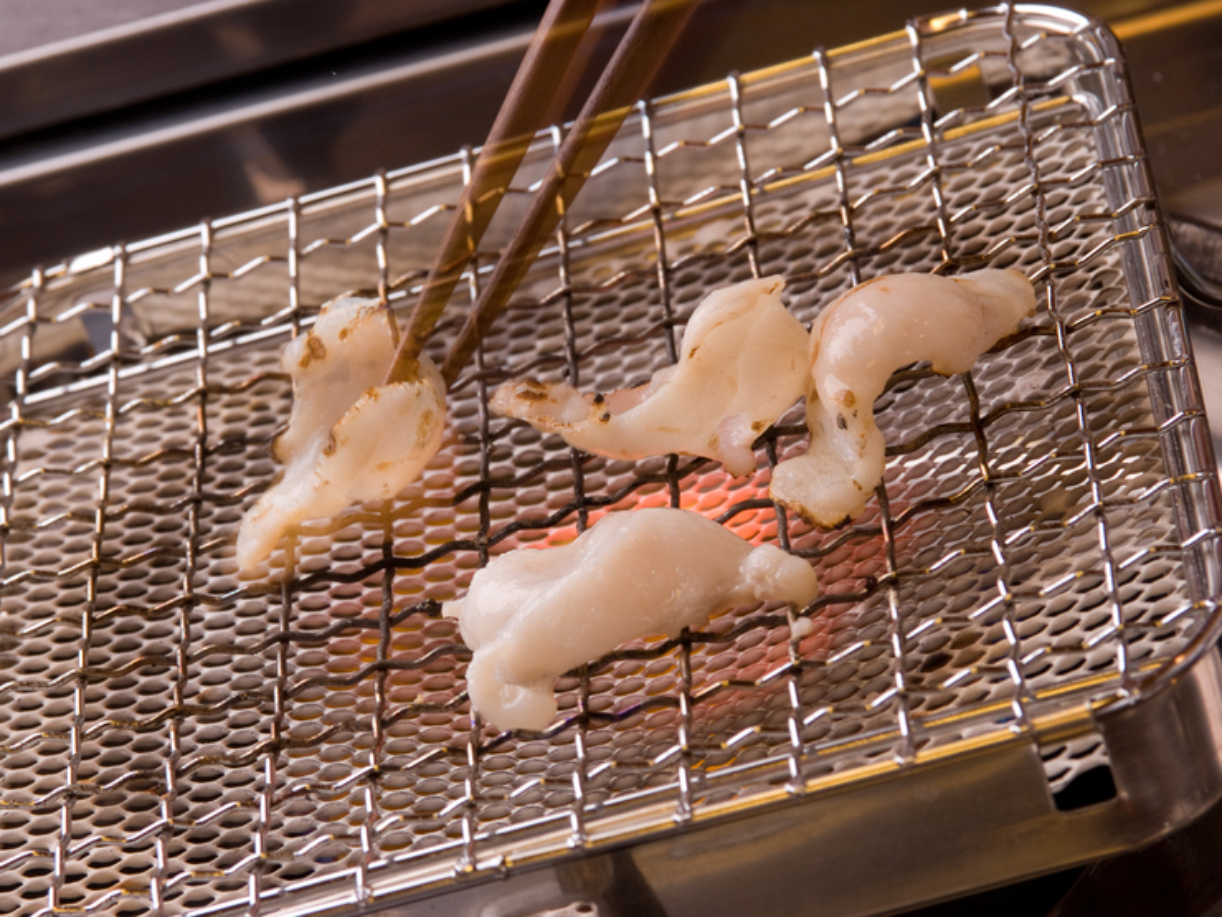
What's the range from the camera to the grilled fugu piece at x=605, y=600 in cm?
28.9
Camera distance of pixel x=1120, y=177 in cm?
32.8
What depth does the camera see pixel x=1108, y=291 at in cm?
32.4
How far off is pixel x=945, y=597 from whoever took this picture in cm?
29.5
